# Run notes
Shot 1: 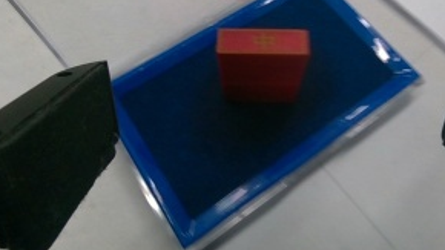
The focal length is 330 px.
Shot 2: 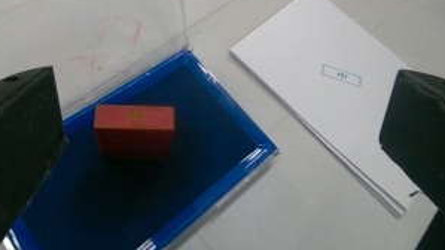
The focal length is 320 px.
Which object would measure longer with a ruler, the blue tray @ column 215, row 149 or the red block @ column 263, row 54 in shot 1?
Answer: The blue tray.
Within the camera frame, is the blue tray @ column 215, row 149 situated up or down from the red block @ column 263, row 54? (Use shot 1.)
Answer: Down.
